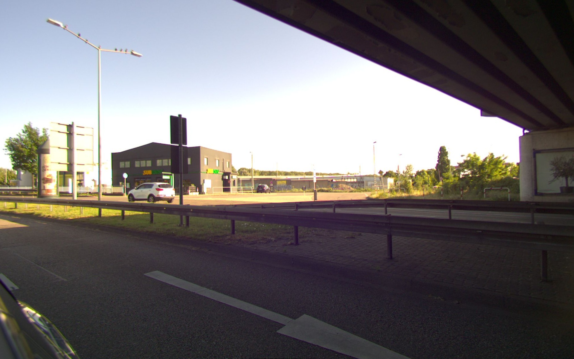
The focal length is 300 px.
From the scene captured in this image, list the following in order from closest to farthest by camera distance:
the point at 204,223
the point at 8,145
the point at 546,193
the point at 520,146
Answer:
1. the point at 204,223
2. the point at 546,193
3. the point at 520,146
4. the point at 8,145

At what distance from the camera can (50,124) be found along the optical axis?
1882 centimetres

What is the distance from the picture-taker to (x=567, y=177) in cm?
1835

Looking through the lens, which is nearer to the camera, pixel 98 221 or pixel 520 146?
pixel 98 221

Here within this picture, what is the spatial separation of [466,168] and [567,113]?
36103mm

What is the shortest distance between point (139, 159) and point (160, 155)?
4.59 m

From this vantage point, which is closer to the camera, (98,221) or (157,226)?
(157,226)

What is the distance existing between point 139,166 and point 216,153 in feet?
42.6

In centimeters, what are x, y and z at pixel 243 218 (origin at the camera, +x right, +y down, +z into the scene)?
(-90, 89, 682)

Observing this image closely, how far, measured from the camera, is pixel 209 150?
48846 mm

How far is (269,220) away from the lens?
6314mm

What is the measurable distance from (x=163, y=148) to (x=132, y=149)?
6.30 metres

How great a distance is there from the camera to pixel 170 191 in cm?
2192

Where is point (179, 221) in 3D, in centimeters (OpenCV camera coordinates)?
(-374, 152, 1086)

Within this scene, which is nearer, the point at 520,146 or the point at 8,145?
the point at 520,146

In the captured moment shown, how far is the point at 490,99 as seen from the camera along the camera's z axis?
13.2m

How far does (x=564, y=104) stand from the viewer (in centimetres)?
1429

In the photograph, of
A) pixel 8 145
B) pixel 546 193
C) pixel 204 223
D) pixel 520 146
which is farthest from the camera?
pixel 8 145

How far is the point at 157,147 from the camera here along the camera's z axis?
49.1m

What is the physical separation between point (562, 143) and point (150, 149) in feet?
164

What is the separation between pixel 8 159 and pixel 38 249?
4753cm

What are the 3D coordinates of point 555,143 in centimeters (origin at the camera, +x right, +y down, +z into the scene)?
(1718, -211, 1874)

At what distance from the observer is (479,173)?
46.9 meters
